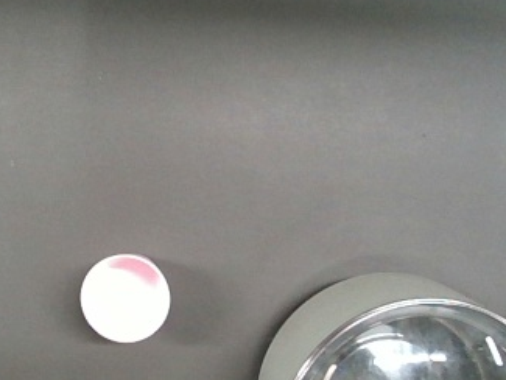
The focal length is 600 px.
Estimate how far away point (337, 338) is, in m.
0.483
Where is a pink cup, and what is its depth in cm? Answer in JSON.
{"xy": [125, 298], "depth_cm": 54.5}
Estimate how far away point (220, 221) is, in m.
0.600
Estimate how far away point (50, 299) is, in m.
0.601
